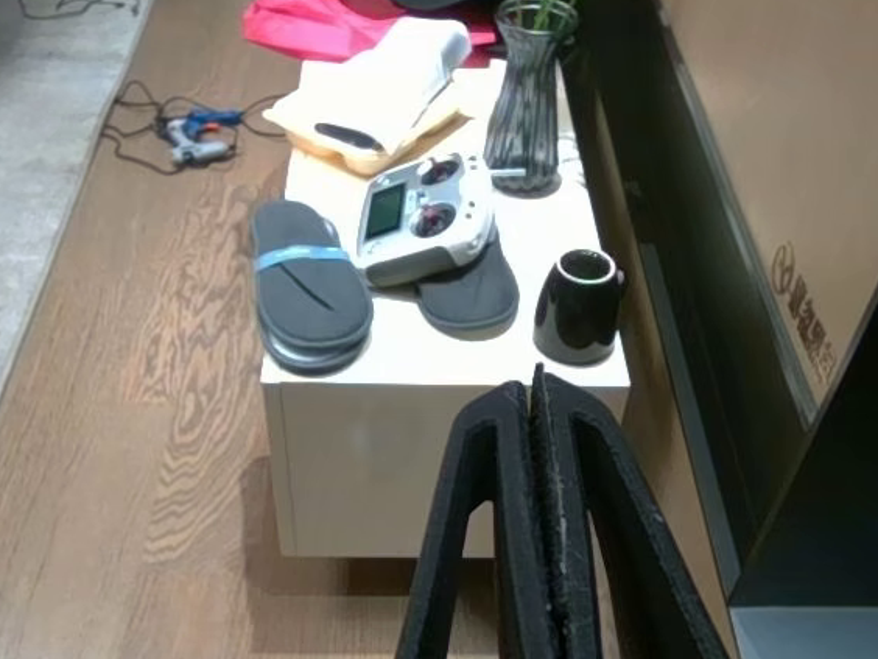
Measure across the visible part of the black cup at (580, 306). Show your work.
Real span ≈ 8.2 cm
Opposite edges: (539, 300), (617, 313)
Apparent span = √((617 − 539)² + (313 − 300)²) = 79 px
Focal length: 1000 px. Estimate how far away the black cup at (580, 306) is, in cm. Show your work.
Distance = focal length × real span / apparent span = 1000 × 8.2 / 79 = 103.8 cm
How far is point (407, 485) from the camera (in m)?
1.14
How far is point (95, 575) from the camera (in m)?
1.32
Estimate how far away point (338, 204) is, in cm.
120.9
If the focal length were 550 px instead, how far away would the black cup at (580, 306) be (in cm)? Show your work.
Distance = focal length × real span / apparent span = 550 × 8.2 / 79 = 57.1 cm
